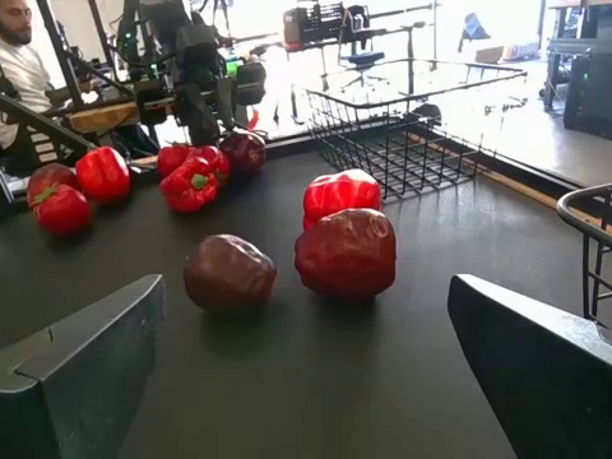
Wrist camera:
1. Next, the distance between pixel (174, 380) and pixel (380, 417). (Unit: meters)
0.153 metres
2. Which is nearer to us in this shot, pixel (471, 314) or pixel (174, 380)?
Pixel (471, 314)
3. please estimate depth for pixel (351, 329)
(Unit: meters)
0.332 metres
4. Identify the one closer to the camera: pixel (380, 417) or pixel (60, 191).
Pixel (380, 417)
5. What is the Euclidean distance between pixel (351, 329) and pixel (459, 357)? (Unit: meters)
0.081 metres
